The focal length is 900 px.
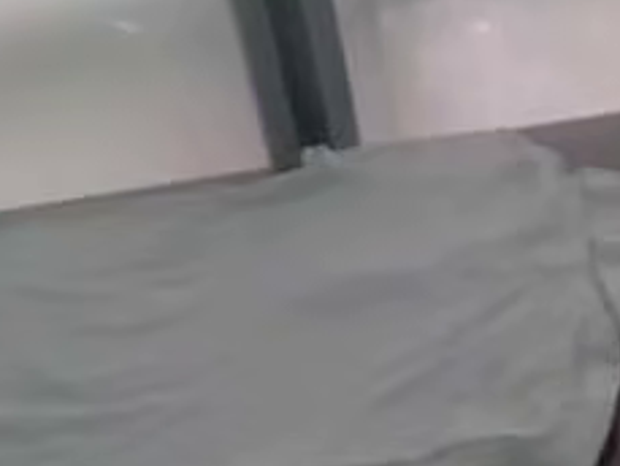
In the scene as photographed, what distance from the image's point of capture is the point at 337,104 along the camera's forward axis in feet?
3.070

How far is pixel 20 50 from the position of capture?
98.6cm

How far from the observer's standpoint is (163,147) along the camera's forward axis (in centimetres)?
99.9

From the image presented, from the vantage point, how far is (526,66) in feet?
2.956

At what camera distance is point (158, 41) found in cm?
96.2

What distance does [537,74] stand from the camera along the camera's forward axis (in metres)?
0.901

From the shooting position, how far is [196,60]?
3.158 feet
